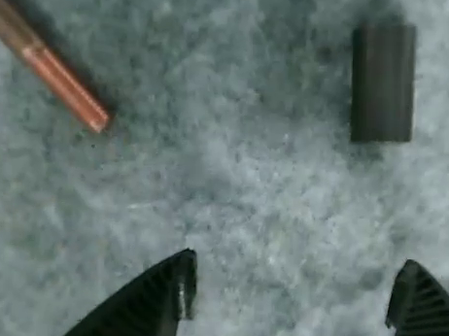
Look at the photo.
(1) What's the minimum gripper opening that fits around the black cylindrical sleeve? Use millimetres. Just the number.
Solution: 17
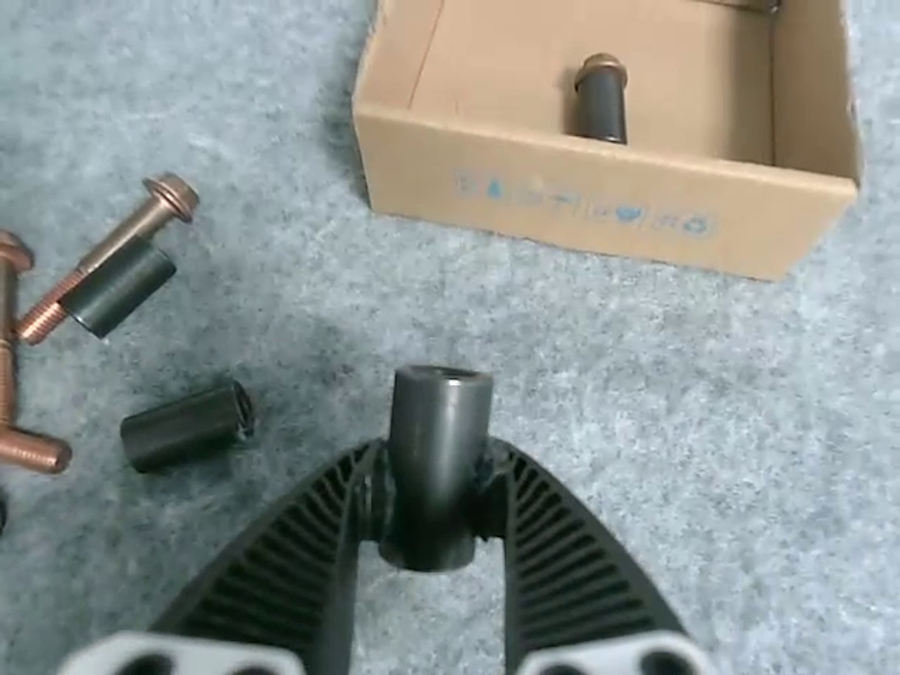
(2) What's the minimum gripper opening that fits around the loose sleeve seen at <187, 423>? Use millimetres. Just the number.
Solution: 18
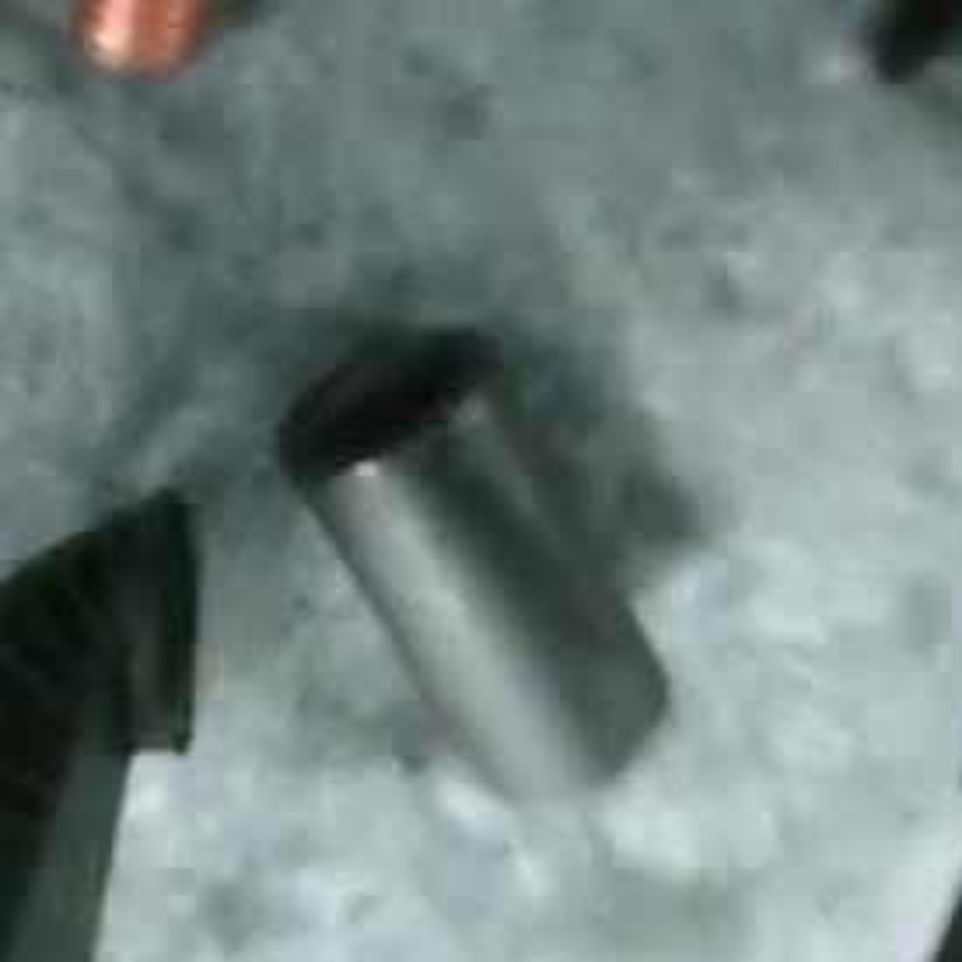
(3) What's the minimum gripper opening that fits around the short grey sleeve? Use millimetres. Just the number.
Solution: 17
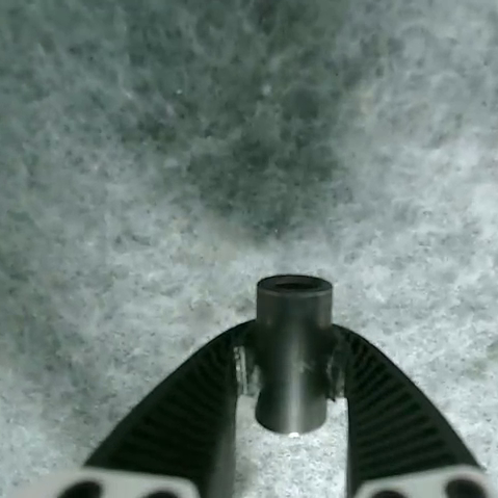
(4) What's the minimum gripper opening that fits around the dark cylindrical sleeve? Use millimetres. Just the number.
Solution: 17
